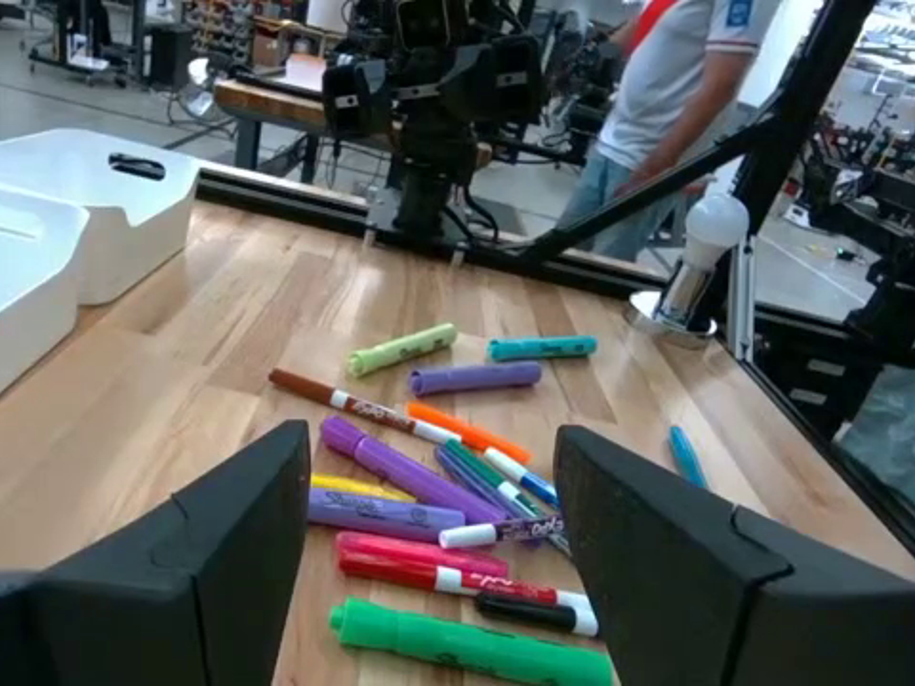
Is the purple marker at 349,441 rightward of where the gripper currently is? No
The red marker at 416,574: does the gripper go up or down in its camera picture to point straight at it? Down
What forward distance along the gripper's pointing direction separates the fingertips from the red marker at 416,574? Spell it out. Fourteen centimetres
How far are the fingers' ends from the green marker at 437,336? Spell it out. Forty-one centimetres
